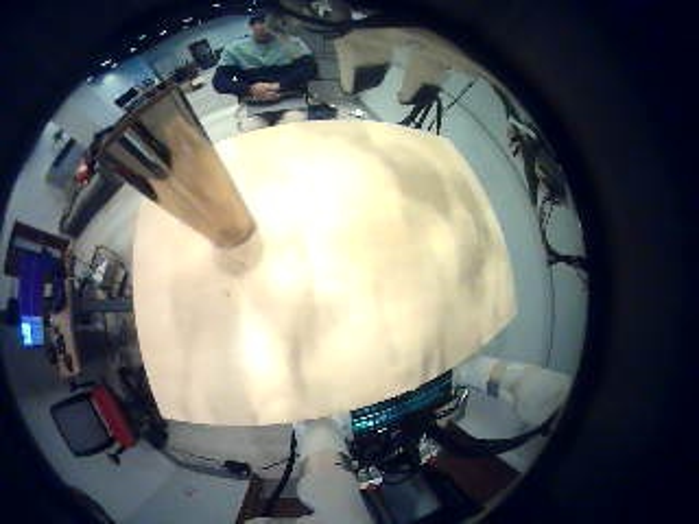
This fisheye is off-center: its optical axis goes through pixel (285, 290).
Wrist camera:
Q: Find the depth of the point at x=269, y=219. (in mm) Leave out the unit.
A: 323
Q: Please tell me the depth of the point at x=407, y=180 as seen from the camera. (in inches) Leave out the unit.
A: 12.3
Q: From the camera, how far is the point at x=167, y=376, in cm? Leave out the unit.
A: 30.9
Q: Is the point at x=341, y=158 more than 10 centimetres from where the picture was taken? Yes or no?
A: Yes.
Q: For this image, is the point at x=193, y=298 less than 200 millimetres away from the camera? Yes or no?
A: No.
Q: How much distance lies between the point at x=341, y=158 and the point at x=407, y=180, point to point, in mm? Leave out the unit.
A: 183
